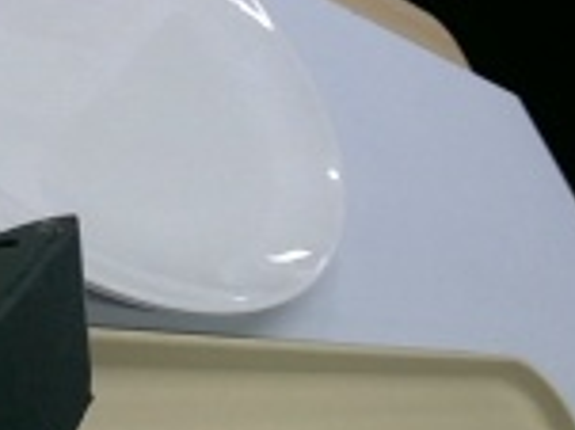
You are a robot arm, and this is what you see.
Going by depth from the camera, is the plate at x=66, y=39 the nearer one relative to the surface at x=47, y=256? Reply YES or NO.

NO.

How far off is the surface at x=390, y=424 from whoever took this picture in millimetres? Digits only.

280

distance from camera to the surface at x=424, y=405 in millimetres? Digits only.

301

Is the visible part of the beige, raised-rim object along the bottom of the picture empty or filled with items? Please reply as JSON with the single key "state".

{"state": "empty"}

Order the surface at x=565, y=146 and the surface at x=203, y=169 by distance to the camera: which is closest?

surface at x=203, y=169

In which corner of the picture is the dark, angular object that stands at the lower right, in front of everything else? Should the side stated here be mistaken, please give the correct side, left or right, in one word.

Left

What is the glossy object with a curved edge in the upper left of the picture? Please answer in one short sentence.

It is a white plate.

